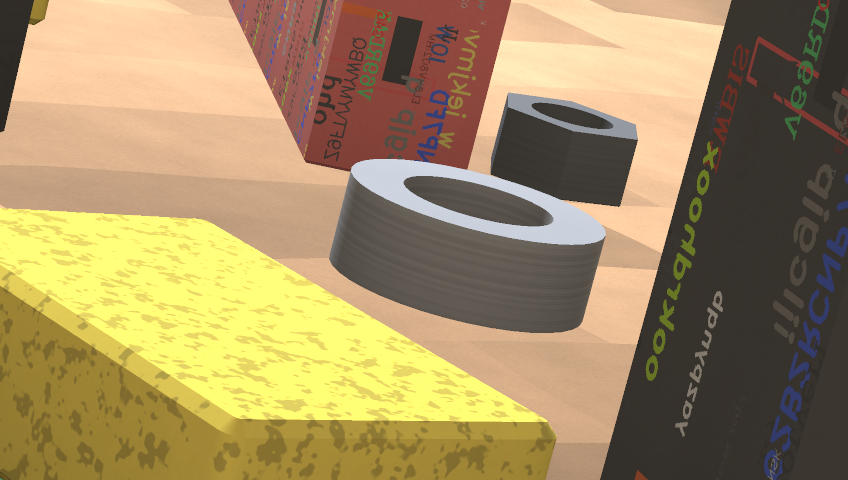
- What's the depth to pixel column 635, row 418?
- 59.4 centimeters
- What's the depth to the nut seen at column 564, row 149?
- 85.9 centimeters
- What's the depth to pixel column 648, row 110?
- 100.1 centimeters
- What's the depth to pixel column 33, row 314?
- 53.8 centimeters
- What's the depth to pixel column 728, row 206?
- 57.4 centimeters
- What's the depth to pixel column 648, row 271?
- 81.3 centimeters
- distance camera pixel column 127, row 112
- 83.7 centimeters
